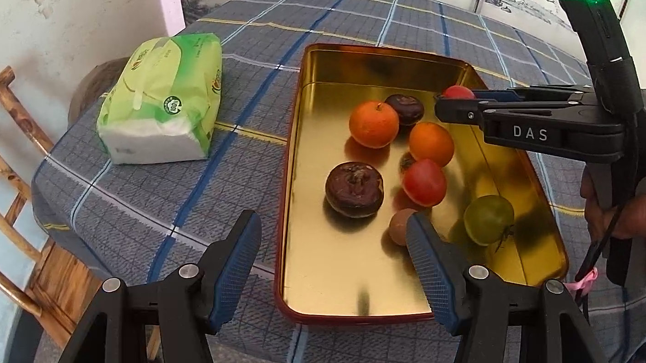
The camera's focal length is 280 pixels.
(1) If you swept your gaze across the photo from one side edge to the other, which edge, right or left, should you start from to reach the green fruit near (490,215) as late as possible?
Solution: Left.
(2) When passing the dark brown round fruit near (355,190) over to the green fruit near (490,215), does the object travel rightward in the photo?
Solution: Yes.
